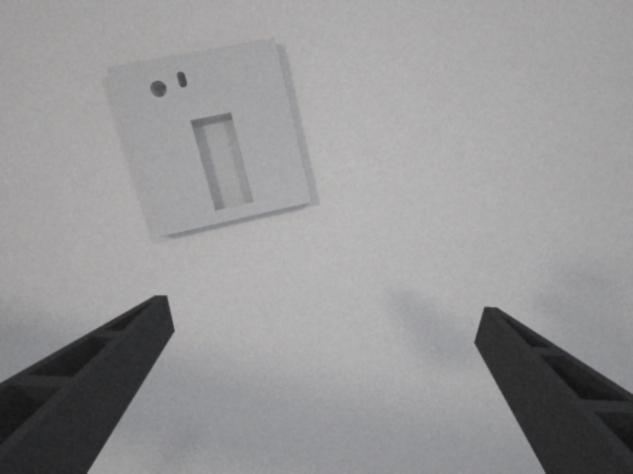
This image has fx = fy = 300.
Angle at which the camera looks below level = 80 degrees
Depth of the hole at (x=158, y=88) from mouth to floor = 0.7 cm
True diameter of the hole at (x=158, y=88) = 1.1 cm
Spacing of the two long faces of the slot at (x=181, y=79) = 0.6 cm
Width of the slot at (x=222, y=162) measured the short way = 2.9 cm
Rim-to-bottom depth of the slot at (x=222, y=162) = 0.8 cm
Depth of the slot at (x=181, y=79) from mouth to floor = 0.7 cm
